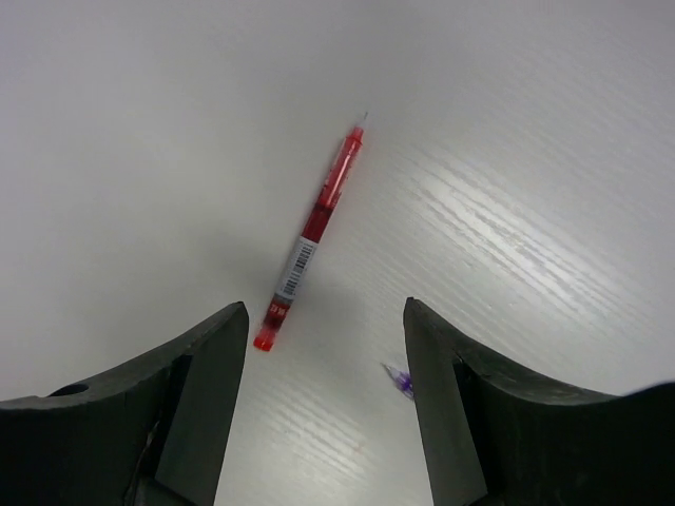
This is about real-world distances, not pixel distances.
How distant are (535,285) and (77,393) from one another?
200mm

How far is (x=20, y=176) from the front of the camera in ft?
0.663

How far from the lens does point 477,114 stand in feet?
0.674

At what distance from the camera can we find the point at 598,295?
21.0 cm

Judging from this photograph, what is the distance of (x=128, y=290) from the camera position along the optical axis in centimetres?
20.5

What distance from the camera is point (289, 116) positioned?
0.203m

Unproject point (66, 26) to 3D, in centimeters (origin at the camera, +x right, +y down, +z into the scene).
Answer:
(-13.2, -11.1, 20.0)

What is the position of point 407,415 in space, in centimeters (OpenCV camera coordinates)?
(3.4, 8.1, 21.0)

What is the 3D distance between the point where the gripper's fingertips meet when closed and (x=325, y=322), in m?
0.060

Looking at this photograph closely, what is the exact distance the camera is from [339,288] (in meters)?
0.207

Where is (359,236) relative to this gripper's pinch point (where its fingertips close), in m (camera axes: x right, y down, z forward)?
(0.015, -0.029, 0.057)

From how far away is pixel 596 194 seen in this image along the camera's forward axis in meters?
0.209

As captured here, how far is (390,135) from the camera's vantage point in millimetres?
205

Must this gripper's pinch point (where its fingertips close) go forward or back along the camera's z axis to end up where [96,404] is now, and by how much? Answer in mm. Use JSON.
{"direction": "back", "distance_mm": 87}

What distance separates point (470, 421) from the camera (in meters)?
0.074

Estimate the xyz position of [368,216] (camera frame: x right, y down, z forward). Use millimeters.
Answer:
(14, -19, 206)

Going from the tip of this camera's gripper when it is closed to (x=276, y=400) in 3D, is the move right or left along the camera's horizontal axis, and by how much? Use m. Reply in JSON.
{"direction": "left", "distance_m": 0.026}

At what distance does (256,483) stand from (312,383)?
5.9 cm

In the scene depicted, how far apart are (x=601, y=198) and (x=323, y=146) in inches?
5.62

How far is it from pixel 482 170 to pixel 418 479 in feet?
0.525

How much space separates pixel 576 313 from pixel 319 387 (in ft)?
0.446

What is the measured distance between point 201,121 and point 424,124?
0.109 m
